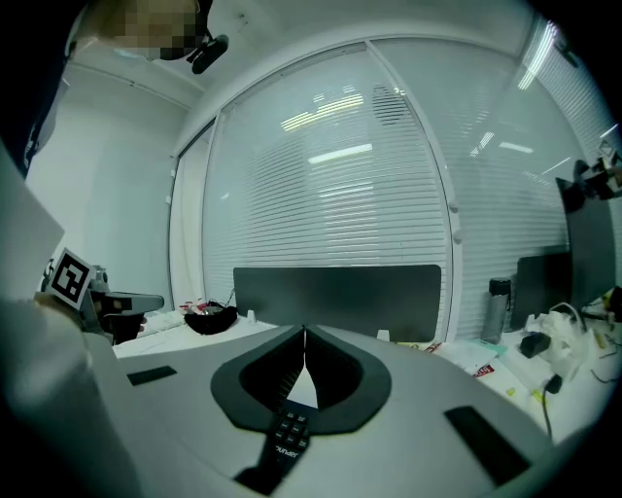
1. Compare the depth of the spot at (179, 205) and the spot at (305, 170). Which is farther?
The spot at (179, 205)
2. Compare the depth of the spot at (397, 142) and the spot at (417, 343). Which is farther?
The spot at (397, 142)
3. Compare the depth of the spot at (356, 165) and the spot at (376, 295). Which is farther?
The spot at (356, 165)
4. Estimate the distance from the camera to the spot at (361, 165). Roughly is fine.
Approx. 0.45 m
